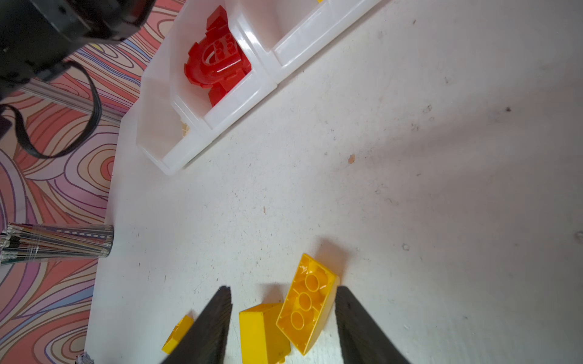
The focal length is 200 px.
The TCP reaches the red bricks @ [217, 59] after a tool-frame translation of 7.5 centimetres to the left, 10.0 centimetres up and 23.6 centimetres forward.
